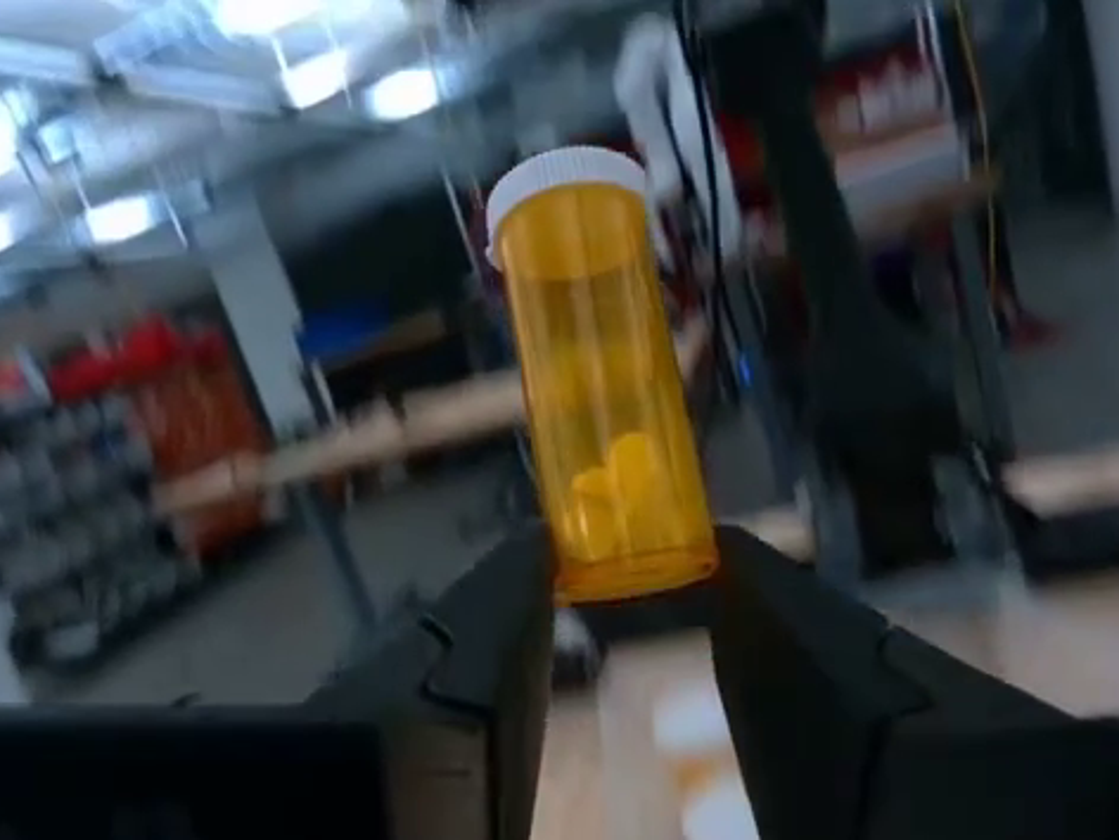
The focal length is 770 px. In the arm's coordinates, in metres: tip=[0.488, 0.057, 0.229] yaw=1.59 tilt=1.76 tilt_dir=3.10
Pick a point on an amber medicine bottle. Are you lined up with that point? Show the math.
Amber medicine bottle: at (598, 383)
Going straight down, the gripper lands at: (645, 567)
Offset right in the picture ≈ 0.001 m
Offset up in the picture ≈ -0.002 m
Picture right, in the arm's axes = (cos(yaw), sin(yaw)) = (cos(1.59), sin(1.59)) = (-0.019, 1.000)
Picture up, in the arm's axes = (-sin(yaw), cos(yaw)) = (-1.000, -0.019)
Move = offset right * picture right + offset up * picture up = 0.001 * (-0.019, 1.000) + (-0.002) * (-1.000, -0.019) = (0.002, 0.001) m
Goal = tip + move = (0.488, 0.057) + (0.002, 0.001) = (0.490, 0.058) m
Distance to move = sqrt(0.002^2 + 0.001^2) = 0.002 m
Lined up (within 0.02 m)? 0.002 < 0.02, so yes
